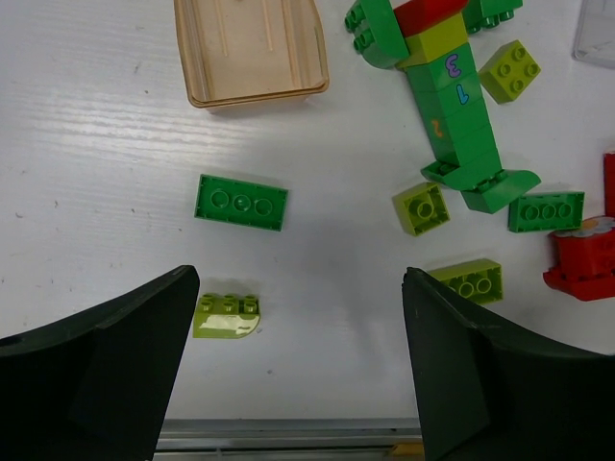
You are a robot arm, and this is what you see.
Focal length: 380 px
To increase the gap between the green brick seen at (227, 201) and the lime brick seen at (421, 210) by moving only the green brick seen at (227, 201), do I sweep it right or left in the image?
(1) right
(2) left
2
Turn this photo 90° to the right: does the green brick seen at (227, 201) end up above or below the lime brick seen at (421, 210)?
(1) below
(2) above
2
